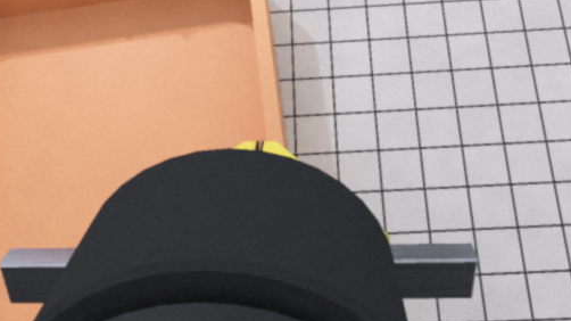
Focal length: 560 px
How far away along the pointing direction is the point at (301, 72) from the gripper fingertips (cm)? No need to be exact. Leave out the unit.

9

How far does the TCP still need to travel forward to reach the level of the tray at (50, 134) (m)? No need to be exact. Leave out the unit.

0.07

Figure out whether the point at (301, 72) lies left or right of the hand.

right

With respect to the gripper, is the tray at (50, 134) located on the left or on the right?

left

